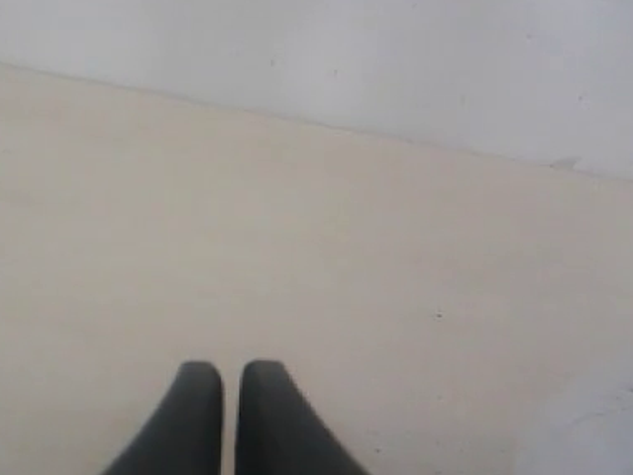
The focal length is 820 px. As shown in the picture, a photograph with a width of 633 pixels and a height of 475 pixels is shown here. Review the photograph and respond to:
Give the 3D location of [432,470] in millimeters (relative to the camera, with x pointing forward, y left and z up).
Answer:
(397, -55, -111)

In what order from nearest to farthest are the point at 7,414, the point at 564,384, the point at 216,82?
the point at 7,414 → the point at 564,384 → the point at 216,82

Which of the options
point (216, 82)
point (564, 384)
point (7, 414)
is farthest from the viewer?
point (216, 82)

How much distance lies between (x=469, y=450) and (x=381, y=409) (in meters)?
0.047

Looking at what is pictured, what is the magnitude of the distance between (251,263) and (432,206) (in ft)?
0.619

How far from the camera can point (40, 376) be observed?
0.377 m

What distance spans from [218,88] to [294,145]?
0.275 ft

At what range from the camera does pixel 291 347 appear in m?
0.447

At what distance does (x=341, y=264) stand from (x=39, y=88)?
284 mm

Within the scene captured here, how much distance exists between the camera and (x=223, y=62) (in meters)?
0.670

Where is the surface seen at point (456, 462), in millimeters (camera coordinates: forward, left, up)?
(407, -67, -109)

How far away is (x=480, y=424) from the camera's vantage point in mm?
436

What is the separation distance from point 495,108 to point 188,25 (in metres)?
0.278

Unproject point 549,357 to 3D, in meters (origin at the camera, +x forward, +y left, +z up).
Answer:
(0.505, -0.137, -0.072)

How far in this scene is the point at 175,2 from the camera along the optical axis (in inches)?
24.91

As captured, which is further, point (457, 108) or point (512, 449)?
point (457, 108)

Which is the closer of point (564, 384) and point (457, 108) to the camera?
point (564, 384)

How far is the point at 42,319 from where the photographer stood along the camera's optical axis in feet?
1.344

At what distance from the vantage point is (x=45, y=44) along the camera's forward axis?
2.092 ft

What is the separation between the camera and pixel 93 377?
1.266 feet

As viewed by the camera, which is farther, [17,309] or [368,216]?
[368,216]

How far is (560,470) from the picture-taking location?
413mm

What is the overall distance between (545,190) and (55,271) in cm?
44.0
